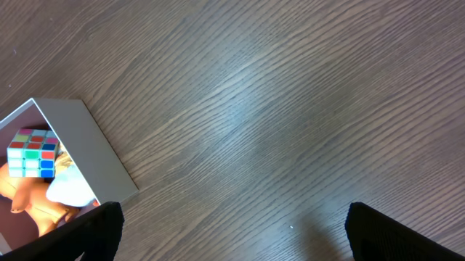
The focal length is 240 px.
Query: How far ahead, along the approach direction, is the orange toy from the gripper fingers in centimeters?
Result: 21.9 cm
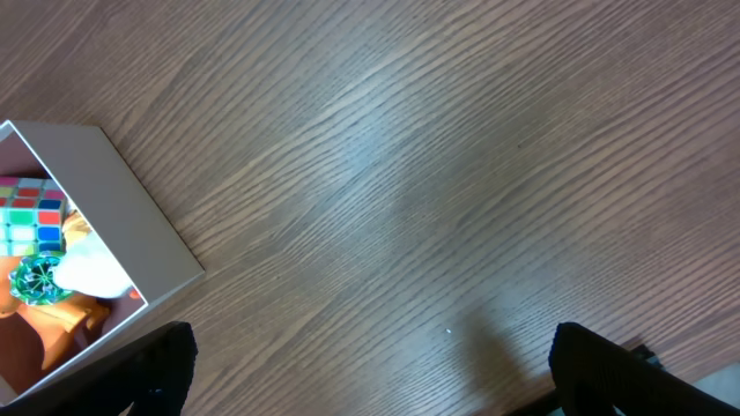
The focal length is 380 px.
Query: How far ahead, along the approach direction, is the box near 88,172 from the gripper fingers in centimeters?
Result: 25.1 cm
